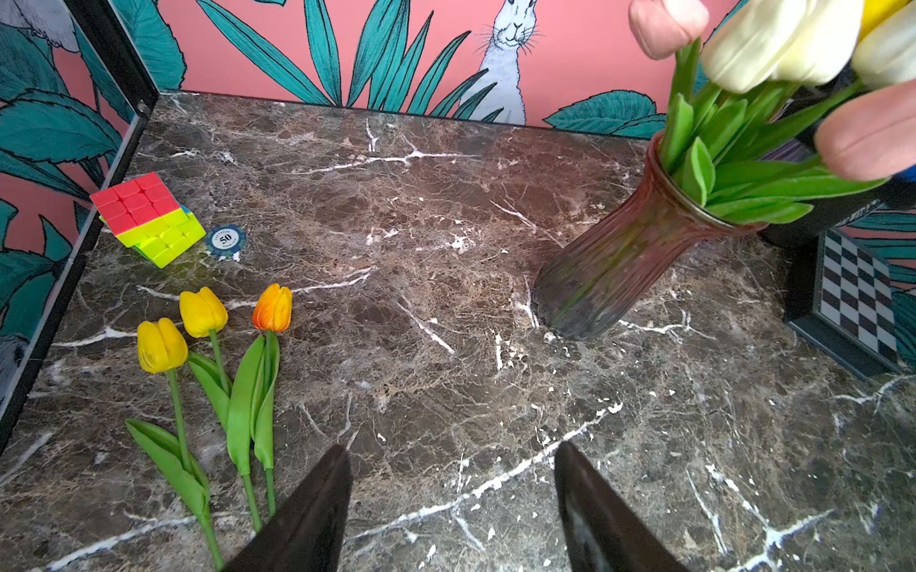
Query: how far is the ribbed brown vase from the camera along each axis (x right, y down, z forward)? give three numbers in m.
Result: (0.141, 0.007, 0.324)
